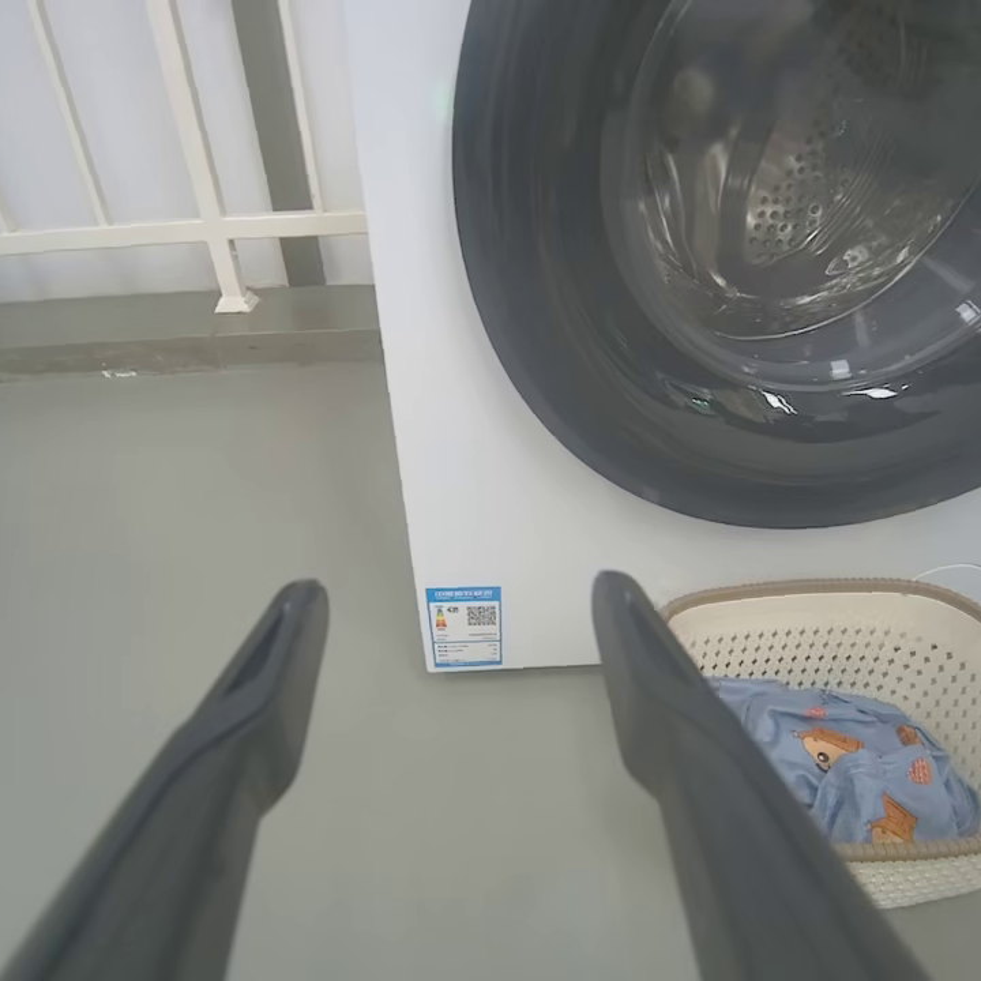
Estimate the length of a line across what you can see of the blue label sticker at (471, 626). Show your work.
True size ≈ 5.9 cm
Edge pixels: (431, 627), (501, 626)
Apparent size = √((501 - 431)² + (627 - 626)²) = 70 px
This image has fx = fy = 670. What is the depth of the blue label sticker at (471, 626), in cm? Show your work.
Depth = focal length × true size / apparent size = 670 × 5.9 / 70 = 56.5 cm
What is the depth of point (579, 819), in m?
0.522
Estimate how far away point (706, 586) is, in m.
0.562
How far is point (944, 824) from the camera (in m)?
0.449
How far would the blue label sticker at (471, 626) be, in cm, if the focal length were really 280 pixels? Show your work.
Depth = focal length × true size / apparent size = 280 × 5.9 / 70 = 23.6 cm
